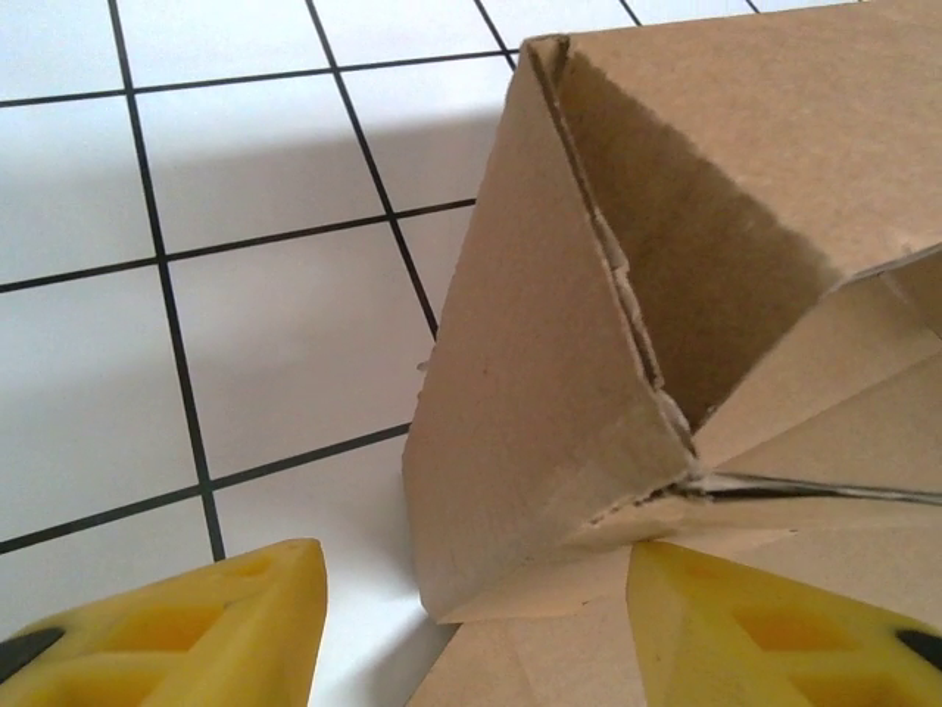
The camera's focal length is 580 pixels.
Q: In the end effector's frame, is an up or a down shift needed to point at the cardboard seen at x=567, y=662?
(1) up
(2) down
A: (2)
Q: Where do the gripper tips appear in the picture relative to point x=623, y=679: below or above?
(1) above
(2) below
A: (1)
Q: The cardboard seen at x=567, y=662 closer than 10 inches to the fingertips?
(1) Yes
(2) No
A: (1)
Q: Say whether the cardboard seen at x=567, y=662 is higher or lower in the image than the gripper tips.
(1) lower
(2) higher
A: (1)
